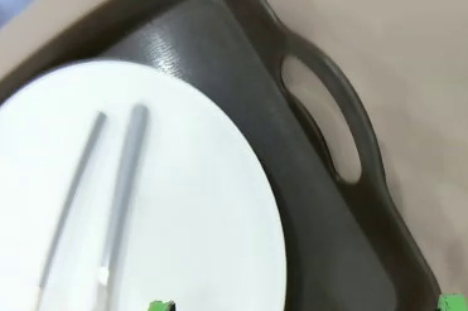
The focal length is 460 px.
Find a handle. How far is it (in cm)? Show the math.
Pixel: (303, 49)
Edge pixels: (307, 41), (378, 188)
Size in pixels = √((378 - 307)² + (188 - 41)²) = 163 px
Physical size ≈ 9.1 cm
Distance from the camera = focal length × physical size / size in pixels = 460 × 9.1 / 163 = 25.7 cm
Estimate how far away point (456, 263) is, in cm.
26.2
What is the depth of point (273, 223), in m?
0.249
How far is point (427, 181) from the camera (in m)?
0.269
